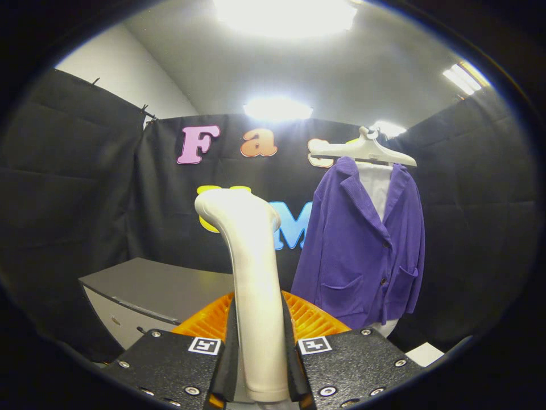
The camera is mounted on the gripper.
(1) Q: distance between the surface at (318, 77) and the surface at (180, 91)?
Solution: 1787 mm.
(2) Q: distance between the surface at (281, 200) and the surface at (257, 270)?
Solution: 938 mm.
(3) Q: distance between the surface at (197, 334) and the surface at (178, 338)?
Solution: 16 mm.
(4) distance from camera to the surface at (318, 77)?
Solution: 1807 mm.
